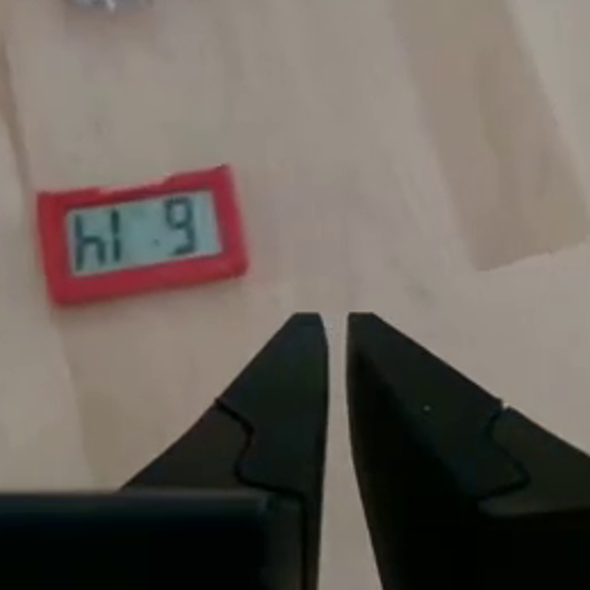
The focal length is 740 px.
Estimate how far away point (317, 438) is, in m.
0.070
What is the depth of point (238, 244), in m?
0.232
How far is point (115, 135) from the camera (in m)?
0.253
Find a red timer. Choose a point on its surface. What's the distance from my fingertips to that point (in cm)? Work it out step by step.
Where the fingertips would meet: pixel (331, 341), depth ≈ 10.9 cm
Red timer: pixel (137, 238), depth ≈ 23.2 cm
Ahead = object depth - fingertip depth = 23.2 - 10.9 = 12.3 cm
Right of the fingertips ≈ -4.9 cm
Down from the fingertips ≈ -1.1 cm
Total distance = √(ahead² + right² + down²) = √(12.3² + (-4.9)² + (-1.1)²) = 13.3 cm
